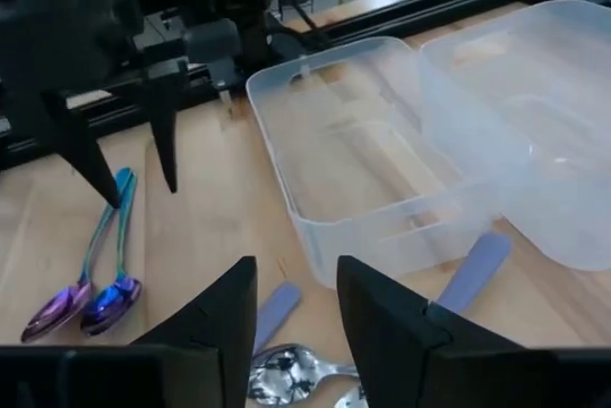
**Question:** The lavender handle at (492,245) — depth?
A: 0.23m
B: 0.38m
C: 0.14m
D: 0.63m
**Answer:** A

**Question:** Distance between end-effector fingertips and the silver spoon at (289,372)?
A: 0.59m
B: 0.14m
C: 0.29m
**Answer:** B

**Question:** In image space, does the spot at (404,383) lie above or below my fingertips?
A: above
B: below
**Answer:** B

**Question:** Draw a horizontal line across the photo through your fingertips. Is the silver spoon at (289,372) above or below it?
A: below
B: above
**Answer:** A

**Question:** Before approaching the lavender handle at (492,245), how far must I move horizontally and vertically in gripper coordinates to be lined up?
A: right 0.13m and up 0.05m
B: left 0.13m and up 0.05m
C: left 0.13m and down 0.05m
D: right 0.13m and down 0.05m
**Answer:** D

